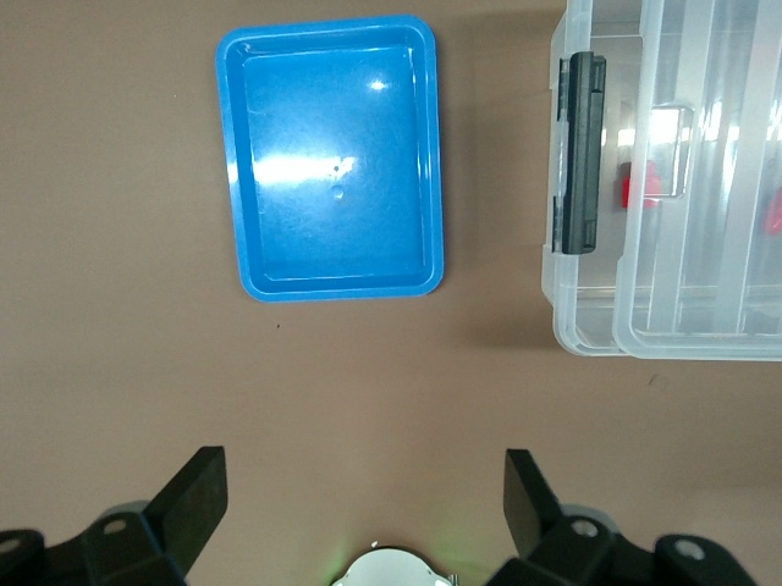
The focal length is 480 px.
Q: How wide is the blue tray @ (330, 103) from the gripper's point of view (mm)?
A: roughly 263 mm
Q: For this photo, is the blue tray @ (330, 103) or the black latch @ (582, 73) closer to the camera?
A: the black latch
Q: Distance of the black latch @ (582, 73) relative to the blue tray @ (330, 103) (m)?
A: roughly 0.306 m
